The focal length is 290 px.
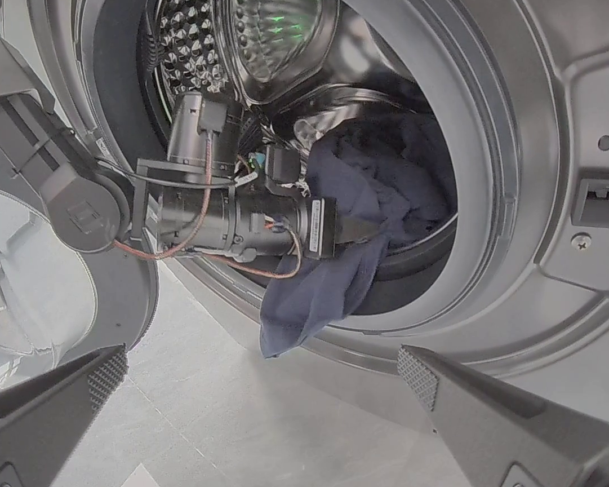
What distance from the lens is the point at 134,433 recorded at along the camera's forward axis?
0.56m

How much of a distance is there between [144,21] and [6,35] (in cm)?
22.8

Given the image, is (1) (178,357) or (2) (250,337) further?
(1) (178,357)

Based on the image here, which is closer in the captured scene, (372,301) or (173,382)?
(372,301)

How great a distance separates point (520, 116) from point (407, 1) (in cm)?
4.9

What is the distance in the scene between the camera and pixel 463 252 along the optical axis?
0.418 ft

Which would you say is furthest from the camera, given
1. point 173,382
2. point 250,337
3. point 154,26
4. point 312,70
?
point 173,382

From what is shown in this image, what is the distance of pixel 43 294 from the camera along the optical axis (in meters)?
0.30

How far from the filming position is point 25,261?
10.47 inches

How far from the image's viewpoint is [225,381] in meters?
0.61

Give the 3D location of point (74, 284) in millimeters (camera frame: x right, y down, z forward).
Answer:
(-294, 63, 310)

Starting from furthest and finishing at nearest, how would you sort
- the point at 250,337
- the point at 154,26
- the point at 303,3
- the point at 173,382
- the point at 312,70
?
the point at 173,382
the point at 250,337
the point at 312,70
the point at 303,3
the point at 154,26

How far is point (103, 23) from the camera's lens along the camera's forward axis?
12.4 cm

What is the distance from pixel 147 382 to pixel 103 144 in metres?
0.65

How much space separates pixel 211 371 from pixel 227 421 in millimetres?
135

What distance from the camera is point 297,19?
1.067ft

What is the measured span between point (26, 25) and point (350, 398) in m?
0.65

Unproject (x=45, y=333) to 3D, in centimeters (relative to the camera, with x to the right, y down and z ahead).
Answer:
(-38.5, 15.6, 33.6)

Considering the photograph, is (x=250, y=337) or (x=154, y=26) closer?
(x=154, y=26)

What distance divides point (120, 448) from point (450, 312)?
76.4cm

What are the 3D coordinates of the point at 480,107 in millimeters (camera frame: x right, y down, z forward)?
(57, -40, 80)

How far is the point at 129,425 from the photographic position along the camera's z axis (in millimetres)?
577

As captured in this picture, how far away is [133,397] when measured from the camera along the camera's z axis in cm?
63.7
